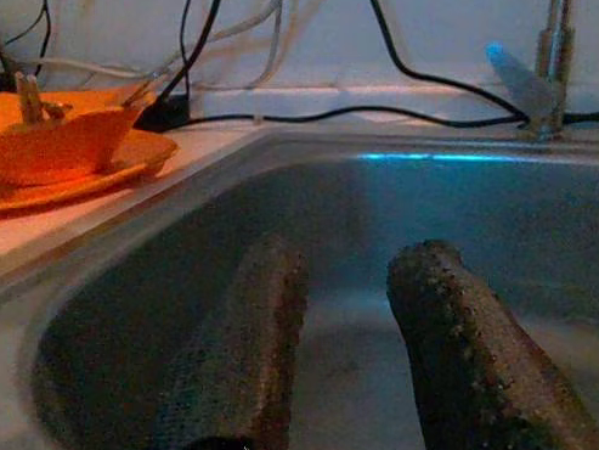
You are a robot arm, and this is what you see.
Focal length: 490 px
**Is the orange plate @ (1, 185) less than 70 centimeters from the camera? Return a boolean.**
true

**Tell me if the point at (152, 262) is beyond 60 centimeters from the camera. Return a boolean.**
false

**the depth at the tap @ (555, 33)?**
36.9 centimeters

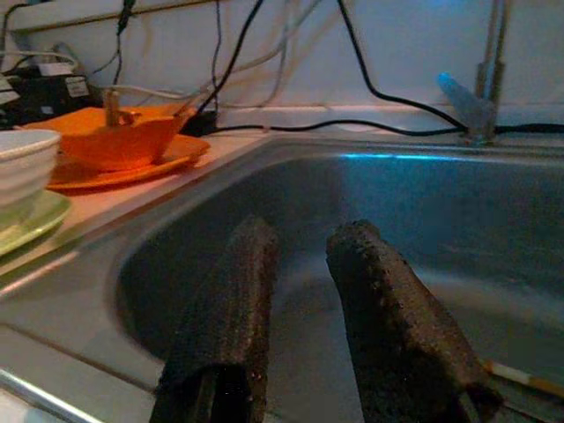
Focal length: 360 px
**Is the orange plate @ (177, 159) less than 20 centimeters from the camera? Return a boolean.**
false

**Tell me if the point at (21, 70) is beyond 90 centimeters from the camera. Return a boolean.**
false

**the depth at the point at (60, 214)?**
25.9 centimeters

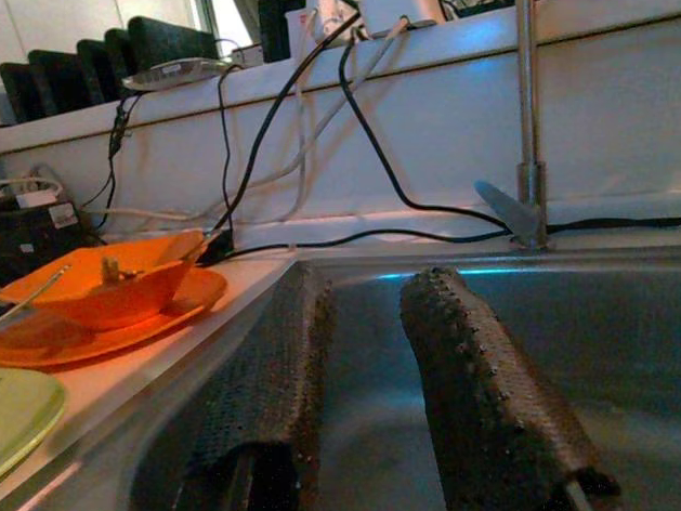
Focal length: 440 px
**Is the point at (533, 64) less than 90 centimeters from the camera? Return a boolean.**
true

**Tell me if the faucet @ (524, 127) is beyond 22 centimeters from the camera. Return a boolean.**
true

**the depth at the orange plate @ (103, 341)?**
38.4 centimeters

